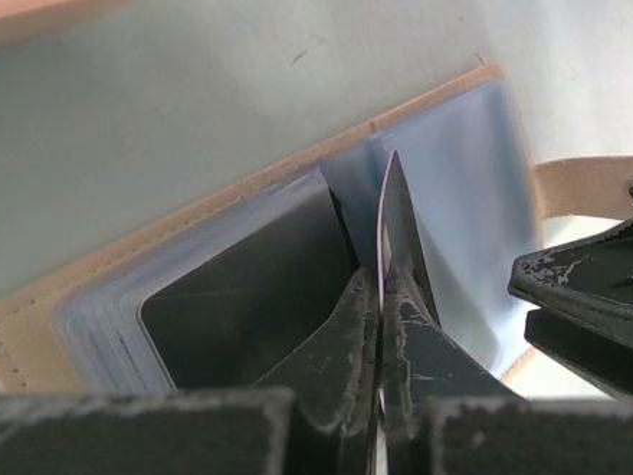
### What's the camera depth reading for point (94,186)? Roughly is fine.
13 cm

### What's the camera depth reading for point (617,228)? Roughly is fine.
17 cm

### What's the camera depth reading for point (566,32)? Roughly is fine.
22 cm

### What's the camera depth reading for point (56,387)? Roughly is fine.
13 cm

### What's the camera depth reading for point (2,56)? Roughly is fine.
12 cm

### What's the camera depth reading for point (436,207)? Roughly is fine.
18 cm

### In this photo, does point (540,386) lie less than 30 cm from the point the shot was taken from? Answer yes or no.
yes

